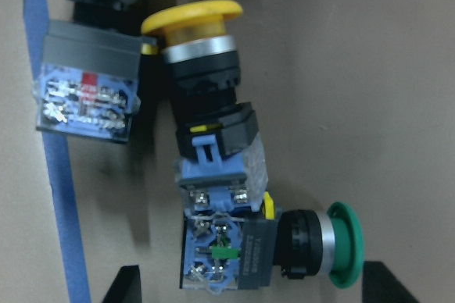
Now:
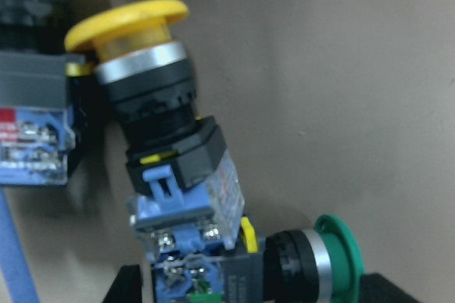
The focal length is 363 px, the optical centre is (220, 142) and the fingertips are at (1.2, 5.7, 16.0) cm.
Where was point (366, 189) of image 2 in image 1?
[375, 184]
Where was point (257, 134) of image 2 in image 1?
[285, 123]
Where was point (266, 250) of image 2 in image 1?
[281, 222]
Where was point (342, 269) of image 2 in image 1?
[344, 249]
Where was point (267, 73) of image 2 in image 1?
[299, 72]
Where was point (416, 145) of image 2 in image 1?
[425, 151]
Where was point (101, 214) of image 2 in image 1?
[144, 176]
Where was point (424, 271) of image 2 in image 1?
[420, 267]
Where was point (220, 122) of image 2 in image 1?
[255, 109]
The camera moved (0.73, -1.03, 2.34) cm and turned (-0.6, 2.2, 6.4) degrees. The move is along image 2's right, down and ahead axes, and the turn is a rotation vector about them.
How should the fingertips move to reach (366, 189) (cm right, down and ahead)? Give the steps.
In image 1: (375, 184)
Lens distortion: small
With the camera's turn undone = (375, 184) rotated by (0.6, -2.2, -6.4) degrees = (362, 163)
Parallax in y = 163 − 189 = -26 px
Pixels from centre = 163 − 142 = 21 px
Depth = (focal length × move down − pixels from centre × move ahead) ÷ parallax = (363 × (-1.03) − 21 × 2.34) ÷ (-26) = (-373.89 − 49.14) ÷ (-26) = -423.03 ÷ (-26) = 16.3 cm
Right of the camera = (x − centre x) × depth ÷ focal length = (366 − 220) × 16.3 ÷ 363 = 6.6 cm
Down from the camera = (y − centre y) × depth ÷ focal length = (189 − 142) × 16.3 ÷ 363 = 2.1 cm
From the fingertips = (right, down, depth) − fingertips = (6.6, 2.1, 16.3) − (1.2, 5.7, 16.0) = (5.4, -3.6, 0.3) cm
Would the fingertips close on that exact spot? no
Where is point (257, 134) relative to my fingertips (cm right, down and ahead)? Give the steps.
In image 1: (285, 123)
Lens distortion: small
With the camera's turn undone = (285, 123) rotated by (0.6, -2.2, -6.4) degrees = (268, 113)
Parallax in y = 113 − 134 = -21 px
Pixels from centre = 113 − 142 = -29 px
Depth = (focal length × move down − pixels from centre × move ahead) ÷ parallax = (363 × (-1.03) − (-29) × 2.34) ÷ (-21) = (-373.89 − (-67.86)) ÷ (-21) = -306.03 ÷ (-21) = 14.6 cm
Right of the camera = (x − centre x) × depth ÷ focal length = (257 − 220) × 14.6 ÷ 363 = 1.5 cm
Down from the camera = (y − centre y) × depth ÷ focal length = (134 − 142) × 14.6 ÷ 363 = -0.3 cm
From the fingertips = (right, down, depth) − fingertips = (1.5, -0.3, 14.6) − (1.2, 5.7, 16.0) = (0.3, -6.0, -1.4) cm
Would the fingertips close on that exact spot? no
